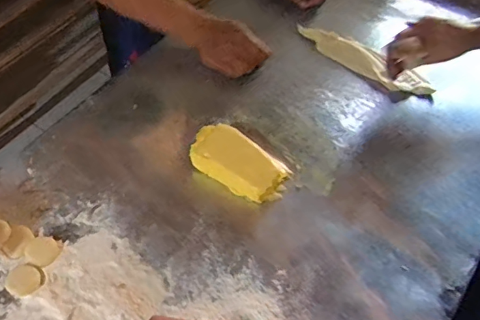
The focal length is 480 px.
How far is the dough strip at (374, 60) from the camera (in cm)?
85.6
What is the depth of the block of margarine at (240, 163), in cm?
72.7
